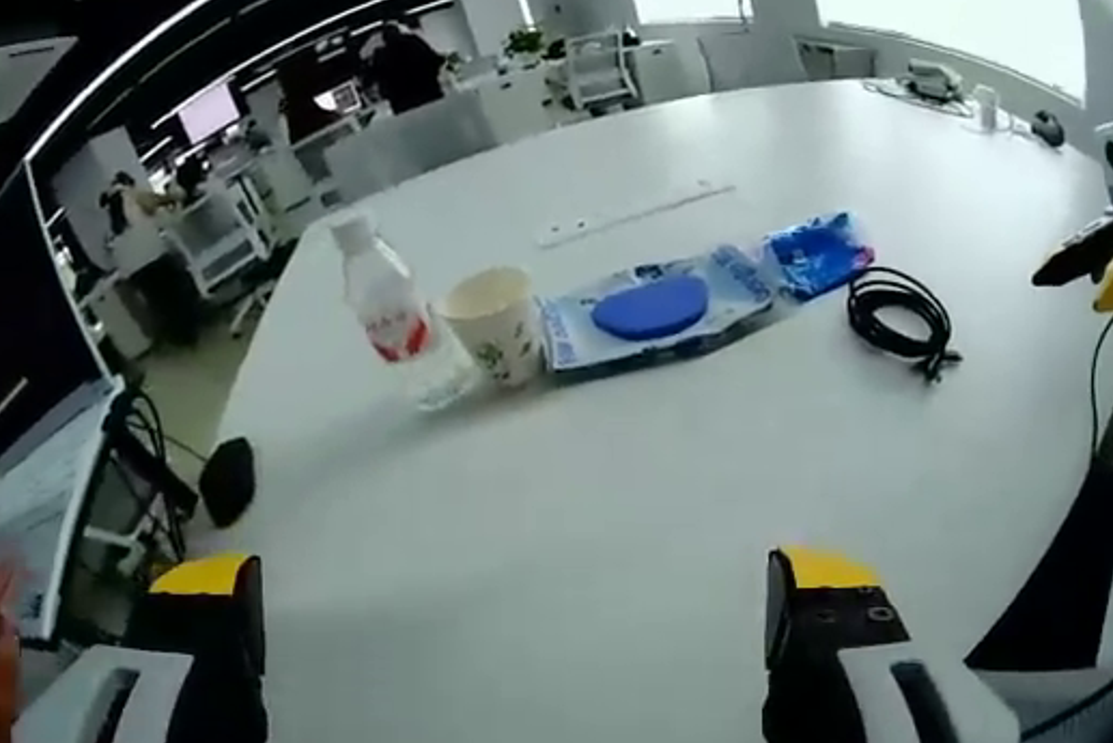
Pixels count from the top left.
<question>A curtain drawn sideways across the camera's view hides the blue packet at [816, 253] sooner than the thin white strip at [636, 209]. Was it drawn from the left or right?
(a) right
(b) left</question>
<answer>a</answer>
<question>If this image were projected onto a thin translucent screen, which side of the blue packet at [816, 253] would the plastic bottle at [379, 296] seem to be on, left or right, to someone standing beside the projector?
(a) right
(b) left</question>
<answer>b</answer>
<question>For a time-of-flight sensor at the lens, would the blue disc at [657, 309] or the thin white strip at [636, 209] return its echo earlier? Pick the thin white strip at [636, 209] or the blue disc at [657, 309].
(a) the blue disc
(b) the thin white strip</question>
<answer>a</answer>
<question>Which side of the image centre is crowded by the plastic bottle at [379, 296], right or left?
(a) right
(b) left</question>
<answer>b</answer>
